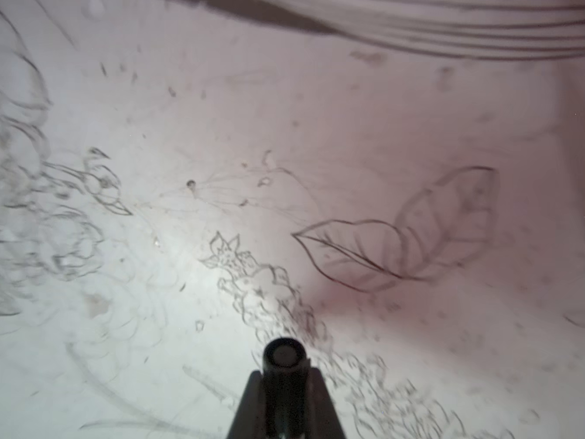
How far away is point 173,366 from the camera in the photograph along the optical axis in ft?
0.419

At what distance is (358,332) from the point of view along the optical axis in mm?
114

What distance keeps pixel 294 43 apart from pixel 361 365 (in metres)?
0.111

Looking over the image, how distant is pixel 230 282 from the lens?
0.114 m

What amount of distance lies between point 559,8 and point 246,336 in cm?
13.8

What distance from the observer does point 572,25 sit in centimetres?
8.2

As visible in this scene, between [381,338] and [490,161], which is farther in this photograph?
[381,338]

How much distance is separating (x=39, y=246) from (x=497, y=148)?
6.76 inches

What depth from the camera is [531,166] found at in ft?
0.305

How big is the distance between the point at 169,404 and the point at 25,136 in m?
0.120

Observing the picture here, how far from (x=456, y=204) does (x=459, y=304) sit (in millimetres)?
35

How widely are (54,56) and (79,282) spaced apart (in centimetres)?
8.1

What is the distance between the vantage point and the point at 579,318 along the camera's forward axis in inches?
4.12

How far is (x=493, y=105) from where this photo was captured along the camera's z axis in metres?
0.089

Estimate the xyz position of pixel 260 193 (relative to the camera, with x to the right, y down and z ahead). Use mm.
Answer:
(-12, -8, 103)

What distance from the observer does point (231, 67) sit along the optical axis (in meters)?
0.093

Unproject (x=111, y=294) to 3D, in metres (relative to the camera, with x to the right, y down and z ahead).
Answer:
(-0.076, 0.029, 0.121)

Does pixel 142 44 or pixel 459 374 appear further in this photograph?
pixel 459 374

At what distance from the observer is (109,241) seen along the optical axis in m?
0.114

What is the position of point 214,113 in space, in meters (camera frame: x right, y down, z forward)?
(-0.026, -0.033, 0.097)

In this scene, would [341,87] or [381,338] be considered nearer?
[341,87]
